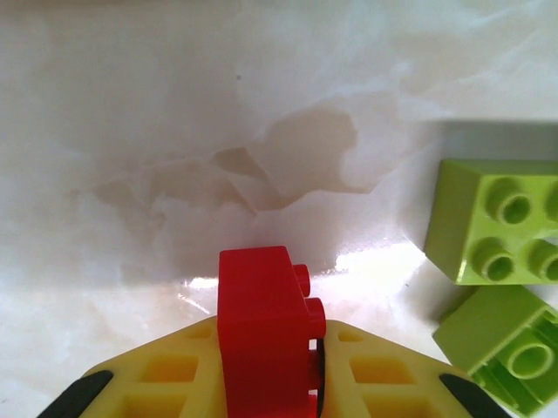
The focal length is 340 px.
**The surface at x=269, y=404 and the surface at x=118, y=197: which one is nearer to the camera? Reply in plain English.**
Out of the surface at x=269, y=404 and the surface at x=118, y=197, closest to the camera is the surface at x=269, y=404.

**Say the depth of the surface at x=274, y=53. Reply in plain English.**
Relative to the camera, the surface at x=274, y=53 sits at a depth of 8.8 centimeters.

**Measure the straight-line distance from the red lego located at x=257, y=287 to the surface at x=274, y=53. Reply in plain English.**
The red lego located at x=257, y=287 and the surface at x=274, y=53 are 6.0 centimeters apart.

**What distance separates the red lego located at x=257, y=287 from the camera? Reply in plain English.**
The red lego located at x=257, y=287 sits 8.1 centimeters from the camera.

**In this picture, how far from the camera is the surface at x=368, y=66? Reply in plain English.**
The estimated depth of the surface at x=368, y=66 from the camera is 9.1 centimeters.

